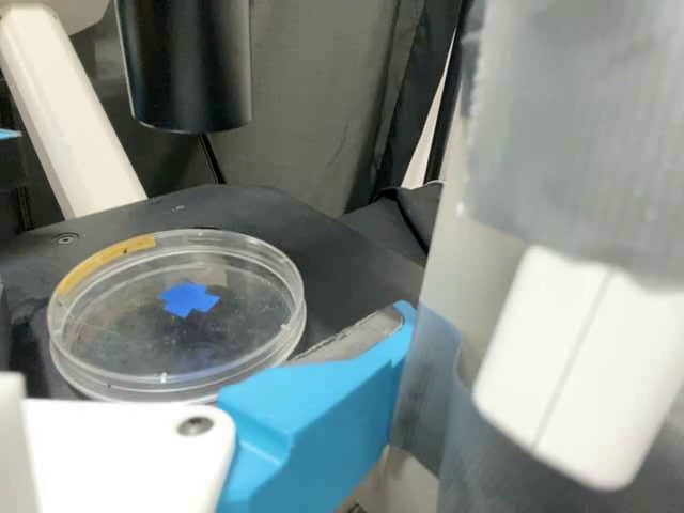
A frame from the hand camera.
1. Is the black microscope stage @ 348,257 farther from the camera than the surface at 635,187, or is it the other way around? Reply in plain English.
Measured from the camera, the farther of the black microscope stage @ 348,257 and the surface at 635,187 is the black microscope stage @ 348,257.
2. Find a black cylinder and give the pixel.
186,64
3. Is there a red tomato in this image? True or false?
False.
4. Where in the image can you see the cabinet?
No cabinet in view, so I can't say.
